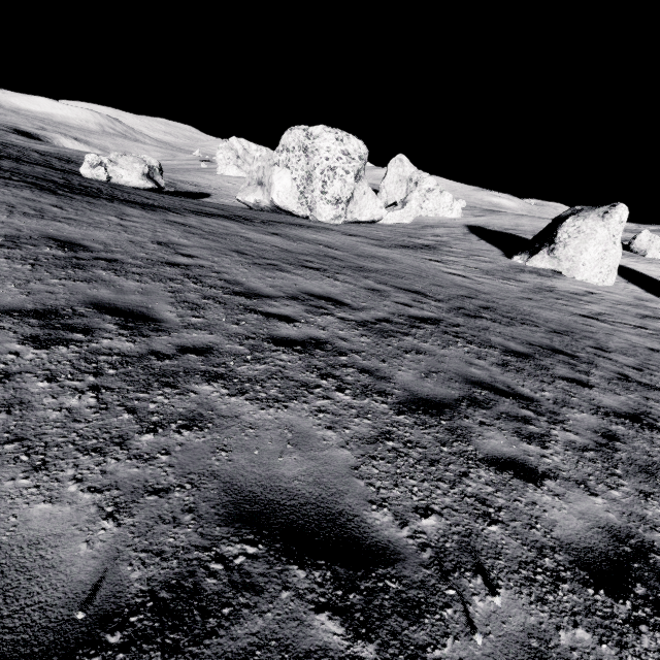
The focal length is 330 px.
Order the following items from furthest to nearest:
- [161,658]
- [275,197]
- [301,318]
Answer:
[275,197]
[301,318]
[161,658]

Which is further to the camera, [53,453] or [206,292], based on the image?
[206,292]

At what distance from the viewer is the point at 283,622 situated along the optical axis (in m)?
1.77

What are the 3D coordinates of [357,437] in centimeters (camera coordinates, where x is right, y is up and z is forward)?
(28, -109, 333)

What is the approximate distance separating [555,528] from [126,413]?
3.89 meters

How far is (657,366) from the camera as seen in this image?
9.04 meters

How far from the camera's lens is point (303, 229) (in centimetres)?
2002

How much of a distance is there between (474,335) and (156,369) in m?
6.71

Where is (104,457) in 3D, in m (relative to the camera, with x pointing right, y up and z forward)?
(-1.69, -0.95, 2.47)

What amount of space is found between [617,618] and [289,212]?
32.0 meters

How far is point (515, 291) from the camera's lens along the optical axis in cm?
1527

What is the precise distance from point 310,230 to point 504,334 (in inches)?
571

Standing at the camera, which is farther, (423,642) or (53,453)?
(53,453)

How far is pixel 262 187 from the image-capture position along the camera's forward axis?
30828 millimetres

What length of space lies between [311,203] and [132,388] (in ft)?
89.5

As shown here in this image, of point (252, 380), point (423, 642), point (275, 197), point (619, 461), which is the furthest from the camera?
point (275, 197)

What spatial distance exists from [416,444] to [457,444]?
1.74ft

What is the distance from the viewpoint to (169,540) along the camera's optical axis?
2.03 metres

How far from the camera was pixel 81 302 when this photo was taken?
4.72m

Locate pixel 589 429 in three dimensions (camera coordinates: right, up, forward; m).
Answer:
(3.71, -1.42, 4.72)

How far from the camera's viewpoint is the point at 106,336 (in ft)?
13.2

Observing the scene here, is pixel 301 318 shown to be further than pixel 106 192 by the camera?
No

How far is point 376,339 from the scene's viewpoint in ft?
19.8
